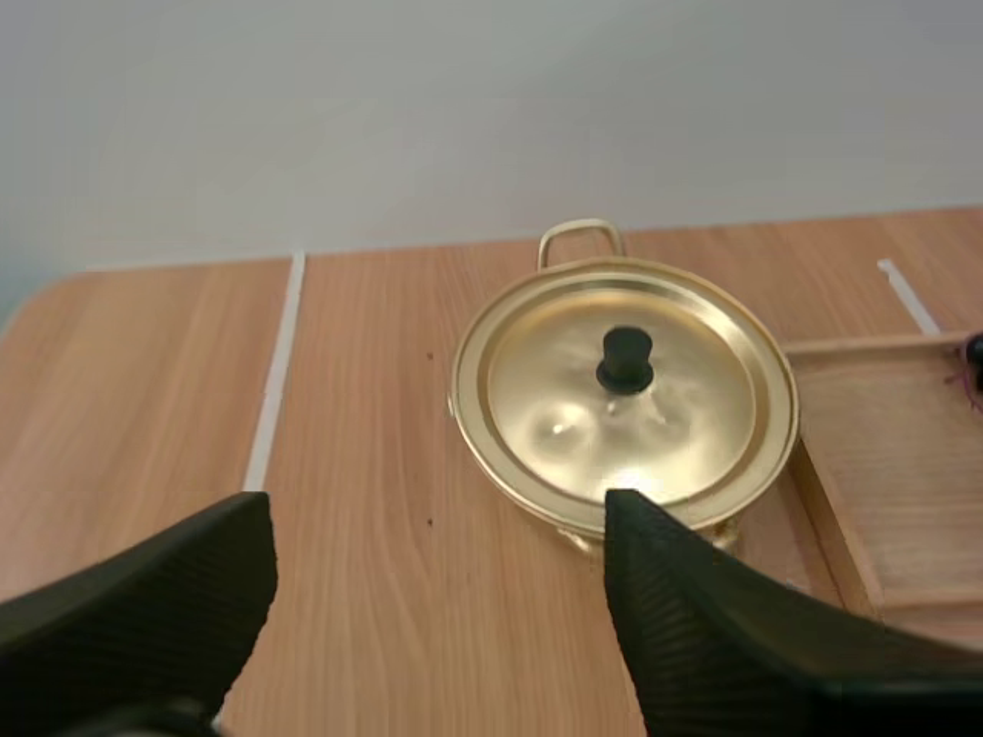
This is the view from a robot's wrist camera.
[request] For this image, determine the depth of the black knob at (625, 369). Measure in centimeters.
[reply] Close to 28.1 centimeters.
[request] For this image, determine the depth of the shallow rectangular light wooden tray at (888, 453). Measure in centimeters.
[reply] Close to 33.7 centimeters.
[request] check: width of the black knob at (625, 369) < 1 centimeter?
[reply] No
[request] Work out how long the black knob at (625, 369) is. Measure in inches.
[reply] I'd say 1.3 inches.
